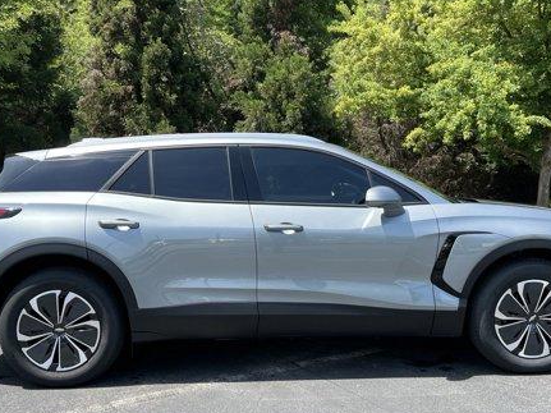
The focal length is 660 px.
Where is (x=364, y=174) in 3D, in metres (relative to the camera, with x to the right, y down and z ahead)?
(0.62, -0.22, 4.55)

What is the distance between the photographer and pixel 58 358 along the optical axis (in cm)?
443

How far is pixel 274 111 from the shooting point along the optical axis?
19574 millimetres

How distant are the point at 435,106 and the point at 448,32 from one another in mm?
1987

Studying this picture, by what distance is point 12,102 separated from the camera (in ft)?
58.4

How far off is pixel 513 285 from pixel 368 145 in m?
16.3

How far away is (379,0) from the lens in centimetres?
2305

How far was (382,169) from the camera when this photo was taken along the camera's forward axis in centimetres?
458

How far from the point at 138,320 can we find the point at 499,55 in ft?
39.5

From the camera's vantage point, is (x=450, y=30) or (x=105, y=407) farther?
(x=450, y=30)

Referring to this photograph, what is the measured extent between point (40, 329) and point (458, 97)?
458 inches

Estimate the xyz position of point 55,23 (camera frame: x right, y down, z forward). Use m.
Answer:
(-6.35, -5.28, 19.37)

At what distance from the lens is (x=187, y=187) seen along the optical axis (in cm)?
453

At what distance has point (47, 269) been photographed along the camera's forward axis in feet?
14.7

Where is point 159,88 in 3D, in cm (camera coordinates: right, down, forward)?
(-346, -350, 1985)

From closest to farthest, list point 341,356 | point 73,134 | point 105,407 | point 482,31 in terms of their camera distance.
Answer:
point 105,407 < point 341,356 < point 482,31 < point 73,134

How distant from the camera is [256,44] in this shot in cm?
2242

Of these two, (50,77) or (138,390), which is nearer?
(138,390)

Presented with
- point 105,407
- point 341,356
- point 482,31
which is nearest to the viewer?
point 105,407

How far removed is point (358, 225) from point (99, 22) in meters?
17.9

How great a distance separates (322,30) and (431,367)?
29.2 metres

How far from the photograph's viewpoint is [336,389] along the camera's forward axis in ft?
14.2

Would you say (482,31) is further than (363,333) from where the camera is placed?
Yes
